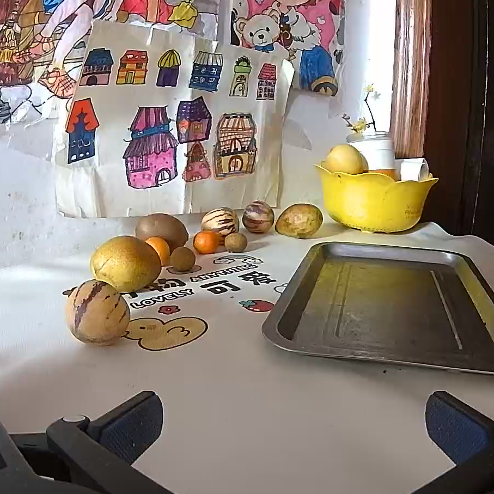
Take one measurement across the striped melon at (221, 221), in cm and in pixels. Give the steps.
True span ≈ 5.0 cm
Endpoints: (205, 214), (238, 229)
Span in pixels = √((238 − 205)² + (229 − 214)²) = 36 px
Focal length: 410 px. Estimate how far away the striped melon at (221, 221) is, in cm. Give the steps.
Depth = focal length × true span ÷ span in pixels = 410 × 5.0 ÷ 36 = 56.9 cm
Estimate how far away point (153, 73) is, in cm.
45.5
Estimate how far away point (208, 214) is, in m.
0.538
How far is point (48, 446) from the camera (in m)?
0.073
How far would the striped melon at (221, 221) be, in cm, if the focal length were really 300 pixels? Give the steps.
Depth = focal length × true span ÷ span in pixels = 300 × 5.0 ÷ 36 = 41.7 cm
